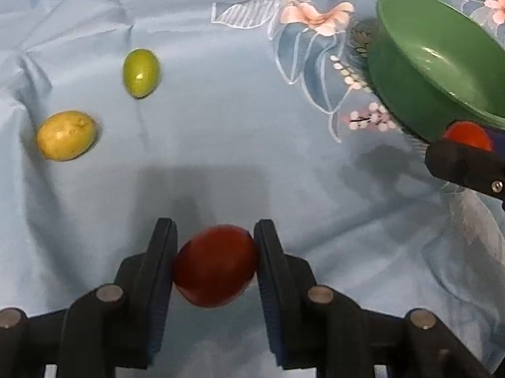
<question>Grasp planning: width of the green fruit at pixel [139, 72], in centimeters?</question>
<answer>3.2</answer>
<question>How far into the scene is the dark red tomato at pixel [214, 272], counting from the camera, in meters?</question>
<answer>0.099</answer>
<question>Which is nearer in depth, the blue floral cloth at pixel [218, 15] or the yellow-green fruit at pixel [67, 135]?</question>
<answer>yellow-green fruit</answer>
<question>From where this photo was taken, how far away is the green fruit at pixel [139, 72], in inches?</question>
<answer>10.7</answer>
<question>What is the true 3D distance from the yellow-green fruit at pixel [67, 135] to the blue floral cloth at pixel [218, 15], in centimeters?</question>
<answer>19.5</answer>
